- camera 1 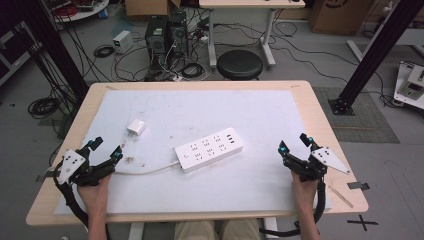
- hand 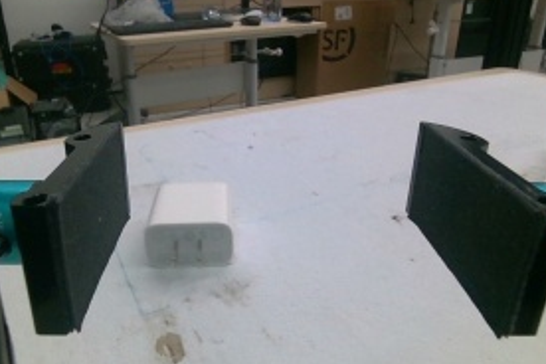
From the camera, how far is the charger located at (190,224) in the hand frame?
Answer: approx. 22.5 cm
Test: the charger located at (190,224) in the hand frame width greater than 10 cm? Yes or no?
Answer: no
